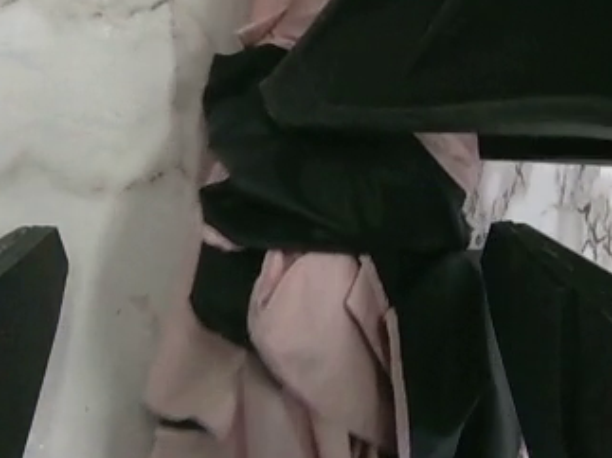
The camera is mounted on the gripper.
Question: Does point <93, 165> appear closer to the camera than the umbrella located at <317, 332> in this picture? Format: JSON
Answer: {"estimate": false}

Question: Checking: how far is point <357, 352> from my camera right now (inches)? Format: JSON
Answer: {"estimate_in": 5.6}

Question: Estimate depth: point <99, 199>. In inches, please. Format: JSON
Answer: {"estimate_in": 6.9}

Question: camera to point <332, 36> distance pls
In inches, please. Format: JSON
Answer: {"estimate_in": 5.6}

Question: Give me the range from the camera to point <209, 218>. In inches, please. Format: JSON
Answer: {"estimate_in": 5.9}

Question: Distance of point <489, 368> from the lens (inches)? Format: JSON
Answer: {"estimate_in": 6.1}

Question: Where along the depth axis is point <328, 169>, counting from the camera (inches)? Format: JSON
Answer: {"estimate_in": 5.8}

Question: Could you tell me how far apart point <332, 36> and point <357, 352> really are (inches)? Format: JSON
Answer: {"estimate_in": 2.4}

